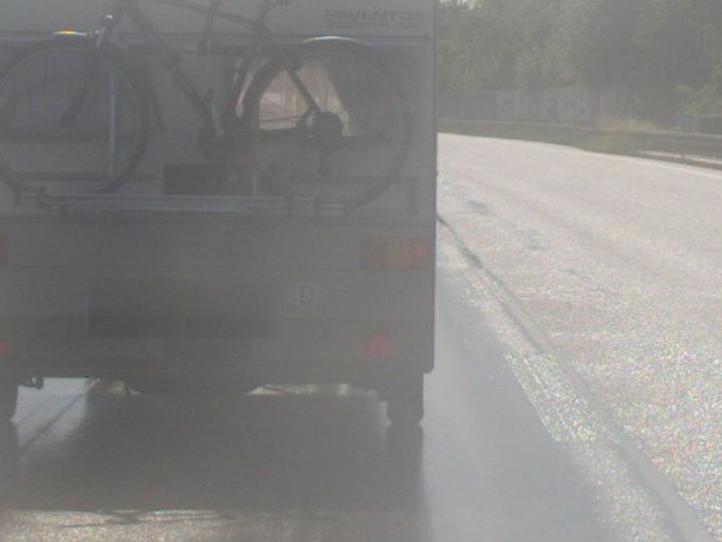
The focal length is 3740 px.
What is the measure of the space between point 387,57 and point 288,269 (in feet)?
3.23

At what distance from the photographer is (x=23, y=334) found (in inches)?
616

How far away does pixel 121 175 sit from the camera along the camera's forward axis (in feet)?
51.6

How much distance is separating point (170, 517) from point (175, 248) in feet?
7.02

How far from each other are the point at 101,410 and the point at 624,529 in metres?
3.01

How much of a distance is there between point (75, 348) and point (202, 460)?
28.1 inches

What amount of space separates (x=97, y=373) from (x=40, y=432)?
0.53m

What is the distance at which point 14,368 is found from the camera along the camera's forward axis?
1582 centimetres

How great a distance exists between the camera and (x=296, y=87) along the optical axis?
608 inches

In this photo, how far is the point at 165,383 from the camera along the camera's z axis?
16.3 meters

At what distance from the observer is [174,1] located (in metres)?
15.4

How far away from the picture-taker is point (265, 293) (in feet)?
51.6

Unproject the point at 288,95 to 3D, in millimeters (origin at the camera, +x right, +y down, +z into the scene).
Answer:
(-295, -718, 15413)

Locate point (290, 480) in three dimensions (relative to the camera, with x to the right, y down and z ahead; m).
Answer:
(-0.30, 0.87, 15.69)

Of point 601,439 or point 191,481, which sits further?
point 601,439

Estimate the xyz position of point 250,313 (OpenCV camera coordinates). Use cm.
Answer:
(-46, 18, 1584)

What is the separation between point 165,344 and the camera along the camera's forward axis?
15784mm

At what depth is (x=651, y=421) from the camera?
1802 cm

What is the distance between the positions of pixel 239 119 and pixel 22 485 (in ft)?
6.13

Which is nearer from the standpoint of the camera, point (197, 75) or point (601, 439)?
point (197, 75)
